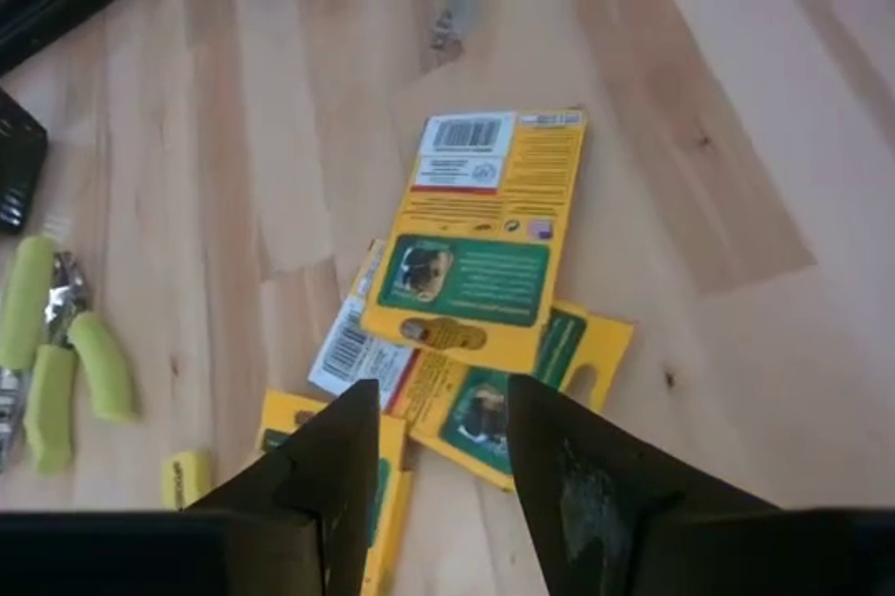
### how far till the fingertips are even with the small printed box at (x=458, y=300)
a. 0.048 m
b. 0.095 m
b. 0.095 m

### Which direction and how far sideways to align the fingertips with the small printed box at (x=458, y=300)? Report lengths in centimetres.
1.2 cm to the right

